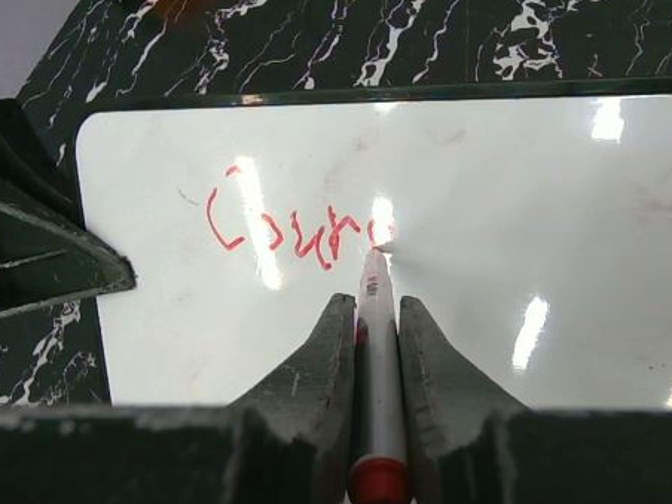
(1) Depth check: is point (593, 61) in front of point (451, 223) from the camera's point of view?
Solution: No
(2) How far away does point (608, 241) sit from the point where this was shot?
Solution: 0.178 meters
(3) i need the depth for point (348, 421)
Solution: 0.089 meters
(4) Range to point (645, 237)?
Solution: 0.173 meters
